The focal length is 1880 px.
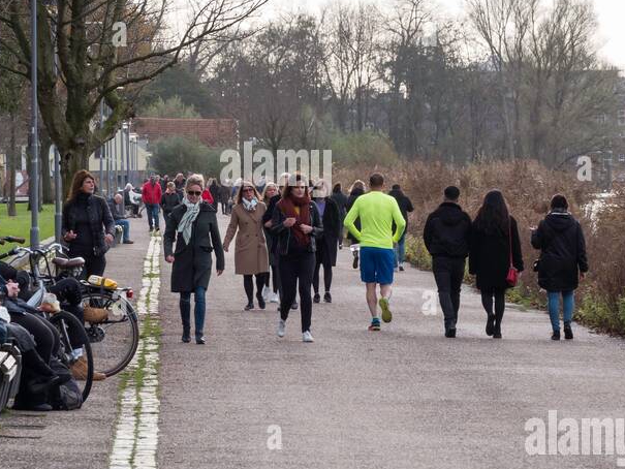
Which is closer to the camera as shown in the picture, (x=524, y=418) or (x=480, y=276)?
(x=524, y=418)

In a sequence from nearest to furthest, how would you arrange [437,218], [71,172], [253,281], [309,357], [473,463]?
[473,463], [309,357], [437,218], [253,281], [71,172]

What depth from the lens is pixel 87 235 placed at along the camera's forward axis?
21.3 m

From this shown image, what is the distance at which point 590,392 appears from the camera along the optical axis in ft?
51.6

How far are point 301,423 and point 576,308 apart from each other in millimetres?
12596

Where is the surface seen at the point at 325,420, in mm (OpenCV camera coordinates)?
(96, 1332, 13431)

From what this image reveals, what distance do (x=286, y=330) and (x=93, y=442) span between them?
10.2 m

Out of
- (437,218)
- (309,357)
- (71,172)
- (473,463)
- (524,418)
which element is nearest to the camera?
(473,463)

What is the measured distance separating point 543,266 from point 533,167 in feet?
71.3

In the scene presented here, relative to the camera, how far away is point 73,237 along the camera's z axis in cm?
2123

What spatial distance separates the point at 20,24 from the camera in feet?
111

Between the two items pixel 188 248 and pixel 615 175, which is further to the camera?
pixel 615 175

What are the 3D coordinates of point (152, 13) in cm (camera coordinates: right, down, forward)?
(-321, -442, 3753)

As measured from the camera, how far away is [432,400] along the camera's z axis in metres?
14.9

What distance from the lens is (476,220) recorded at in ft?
72.5

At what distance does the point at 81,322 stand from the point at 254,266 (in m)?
9.82

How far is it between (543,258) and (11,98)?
2807 centimetres

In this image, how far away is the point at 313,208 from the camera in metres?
25.6

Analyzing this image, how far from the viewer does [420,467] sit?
36.5 feet

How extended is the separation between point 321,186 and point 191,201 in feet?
28.8

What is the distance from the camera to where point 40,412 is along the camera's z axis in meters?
13.7

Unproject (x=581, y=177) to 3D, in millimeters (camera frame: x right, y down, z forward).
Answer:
(5416, -1157, 37979)

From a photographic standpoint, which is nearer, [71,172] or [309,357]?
[309,357]
